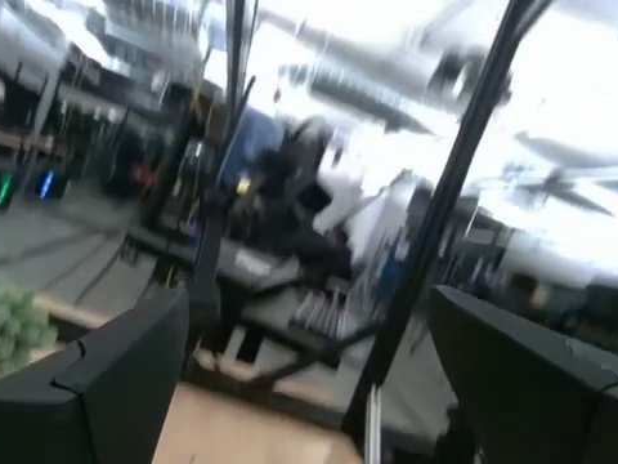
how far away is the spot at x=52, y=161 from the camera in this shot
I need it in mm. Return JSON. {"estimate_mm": 4246}
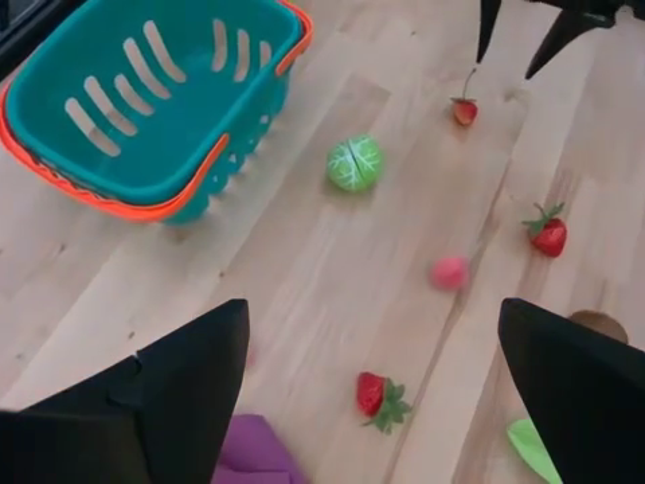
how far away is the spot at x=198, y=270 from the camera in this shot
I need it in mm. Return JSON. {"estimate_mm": 375}
